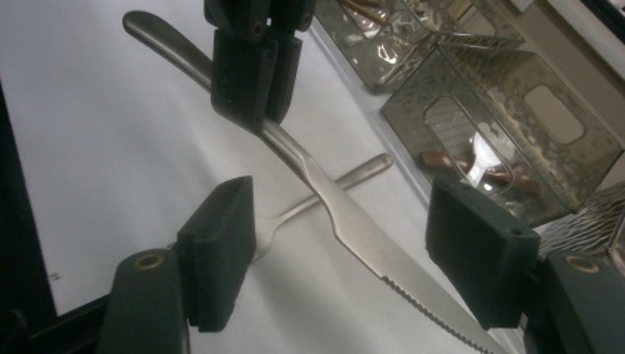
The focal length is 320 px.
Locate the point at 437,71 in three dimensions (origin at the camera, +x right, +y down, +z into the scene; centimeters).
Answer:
(9.6, -8.1, 24.6)

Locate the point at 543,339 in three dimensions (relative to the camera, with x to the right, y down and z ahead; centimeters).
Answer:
(4.5, 3.2, 6.2)

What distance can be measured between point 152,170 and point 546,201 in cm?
24.2

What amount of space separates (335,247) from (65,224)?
136 mm

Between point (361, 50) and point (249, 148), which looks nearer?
point (249, 148)

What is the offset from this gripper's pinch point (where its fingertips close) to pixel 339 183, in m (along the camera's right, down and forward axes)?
(0.010, -0.002, 0.109)

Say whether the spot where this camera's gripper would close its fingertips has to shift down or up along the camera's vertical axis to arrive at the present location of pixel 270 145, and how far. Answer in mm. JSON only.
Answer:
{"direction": "up", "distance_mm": 21}

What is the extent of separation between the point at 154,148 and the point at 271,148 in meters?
0.074

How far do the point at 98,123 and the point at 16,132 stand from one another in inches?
1.25

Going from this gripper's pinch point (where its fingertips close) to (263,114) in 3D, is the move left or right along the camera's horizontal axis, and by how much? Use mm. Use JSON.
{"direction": "left", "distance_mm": 29}

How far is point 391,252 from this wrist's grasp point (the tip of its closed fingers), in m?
0.038

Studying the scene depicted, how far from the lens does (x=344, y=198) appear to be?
0.138 meters

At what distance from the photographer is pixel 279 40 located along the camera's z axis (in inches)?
5.10

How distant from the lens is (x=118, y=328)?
50mm

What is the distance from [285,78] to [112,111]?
103mm

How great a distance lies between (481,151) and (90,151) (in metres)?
0.246

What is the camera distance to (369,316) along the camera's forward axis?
0.600 feet

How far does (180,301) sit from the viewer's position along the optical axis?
2.20 inches

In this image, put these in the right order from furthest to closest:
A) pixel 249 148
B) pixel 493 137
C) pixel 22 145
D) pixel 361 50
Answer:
pixel 361 50, pixel 493 137, pixel 249 148, pixel 22 145

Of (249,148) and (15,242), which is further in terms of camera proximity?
(249,148)

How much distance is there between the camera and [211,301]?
0.069m

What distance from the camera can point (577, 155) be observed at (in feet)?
1.300

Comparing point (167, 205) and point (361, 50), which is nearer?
point (167, 205)

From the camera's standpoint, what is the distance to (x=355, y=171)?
0.774 feet

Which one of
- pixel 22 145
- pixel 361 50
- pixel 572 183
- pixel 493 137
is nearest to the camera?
pixel 22 145

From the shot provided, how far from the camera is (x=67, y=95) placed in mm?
165

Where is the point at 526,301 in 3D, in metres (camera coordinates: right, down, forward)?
(0.047, 0.027, 0.069)
